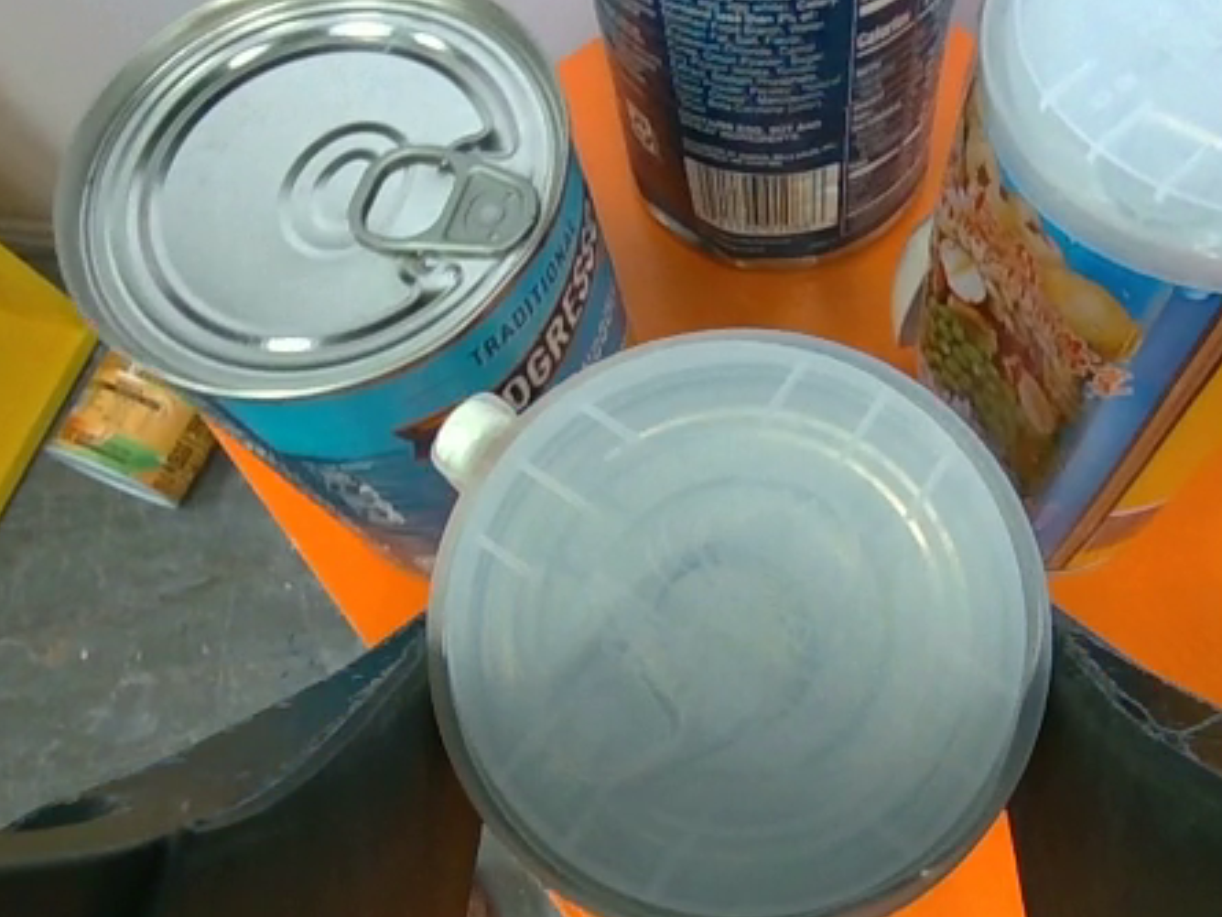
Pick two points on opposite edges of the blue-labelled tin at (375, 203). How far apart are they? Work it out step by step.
True size ~ 8.3 cm
Edge pixels: (200, 404), (524, 34)
Size in pixels = sqrt((524 - 200)**2 + (404 - 34)**2) = 492 px
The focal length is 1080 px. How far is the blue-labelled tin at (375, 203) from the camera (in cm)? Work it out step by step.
Distance from the camera = focal length * true size / size in pixels = 1080 * 8.3 / 492 = 18.2 cm
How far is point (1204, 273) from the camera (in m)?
0.133
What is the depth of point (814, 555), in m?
0.114
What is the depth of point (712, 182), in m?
0.258
